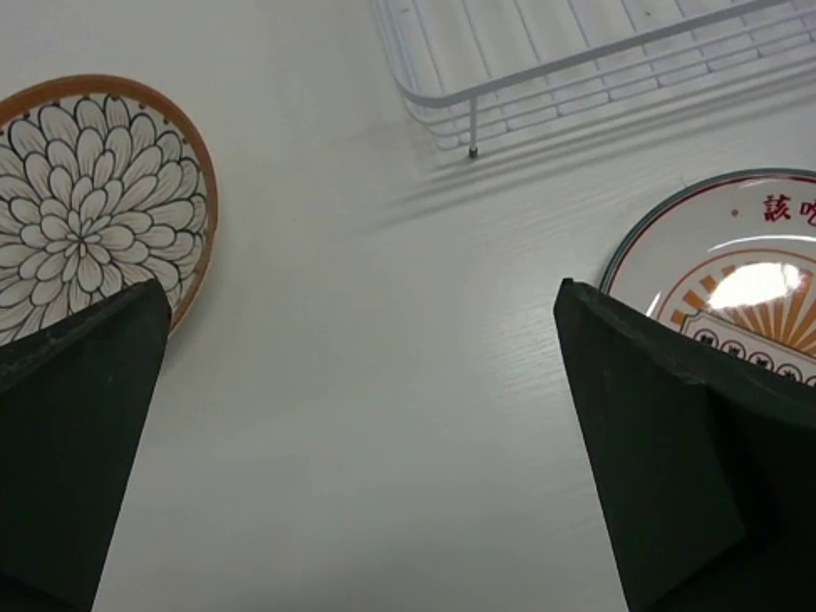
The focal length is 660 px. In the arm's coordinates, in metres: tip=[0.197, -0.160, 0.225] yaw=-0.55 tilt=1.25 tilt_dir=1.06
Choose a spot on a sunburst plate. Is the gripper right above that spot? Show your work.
Sunburst plate: pixel (785, 290)
Where the gripper would land: (420, 398)
Error right in the image ≈ 0.195 m
Error up in the image ≈ 0.049 m
Image right, in the arm's axes = (cos(yaw), sin(yaw)) = (cos(-0.55), sin(-0.55)) = (0.853, -0.523)
Image up, in the arm's axes = (-sin(yaw), cos(yaw)) = (0.523, 0.853)
Move = error right × image right + error up × image up = 0.195 × (0.853, -0.523) + 0.049 × (0.523, 0.853) = (0.192, -0.060) m
Goal = tip + move = (0.197, -0.160) + (0.192, -0.060) = (0.389, -0.220) m
Distance to move = √(0.192² + (-0.060)²) = 0.201 m
Lined up (within 0.02 m)? 0.201 ≥ 0.02, so no
